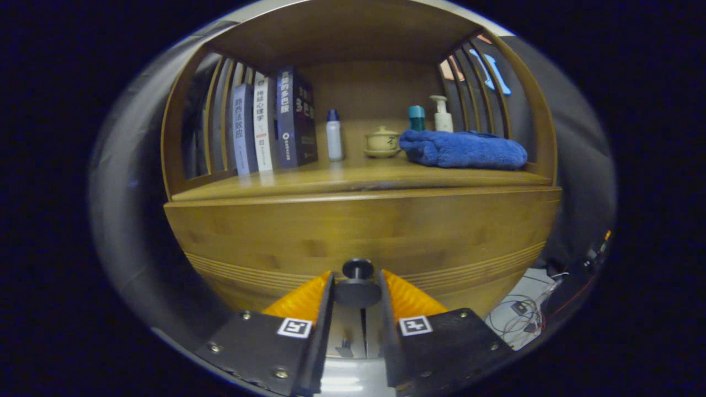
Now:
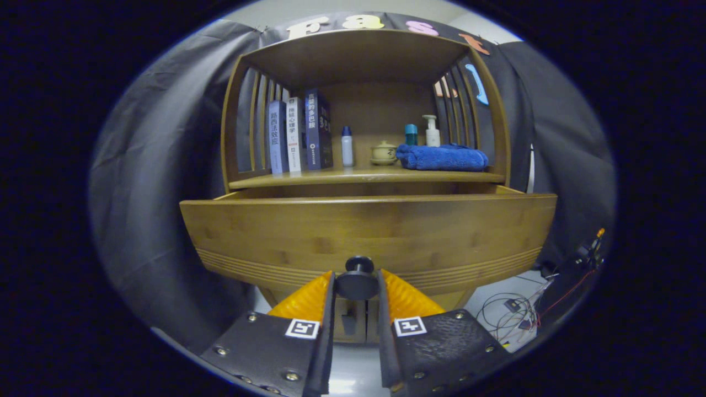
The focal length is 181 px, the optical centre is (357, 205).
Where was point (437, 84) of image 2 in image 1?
[444, 63]
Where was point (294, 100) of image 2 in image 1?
[264, 81]
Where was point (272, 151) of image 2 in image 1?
[236, 146]
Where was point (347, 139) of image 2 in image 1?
[334, 125]
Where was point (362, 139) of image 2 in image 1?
[353, 125]
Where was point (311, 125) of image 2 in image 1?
[284, 110]
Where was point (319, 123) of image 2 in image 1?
[294, 106]
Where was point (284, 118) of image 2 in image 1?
[251, 104]
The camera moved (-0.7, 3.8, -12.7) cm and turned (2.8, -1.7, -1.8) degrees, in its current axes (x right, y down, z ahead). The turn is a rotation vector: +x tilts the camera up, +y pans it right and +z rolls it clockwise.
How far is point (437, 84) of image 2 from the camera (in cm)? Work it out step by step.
In image 1: (444, 63)
Lens distortion: too large to triangulate
Depth by eye ≈ 46.8 cm
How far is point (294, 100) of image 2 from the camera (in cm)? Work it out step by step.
In image 1: (264, 81)
Lens distortion: too large to triangulate
Depth by eye ≈ 40.6 cm
